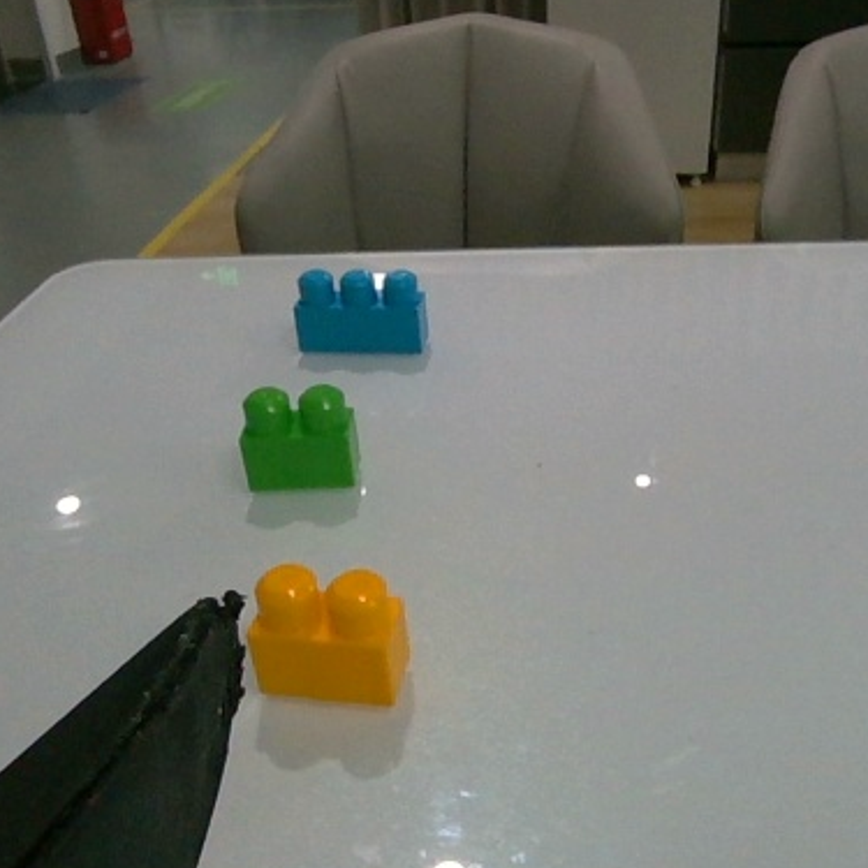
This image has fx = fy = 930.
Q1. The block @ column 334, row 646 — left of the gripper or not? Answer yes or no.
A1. yes

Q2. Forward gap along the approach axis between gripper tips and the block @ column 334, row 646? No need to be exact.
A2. 21 centimetres

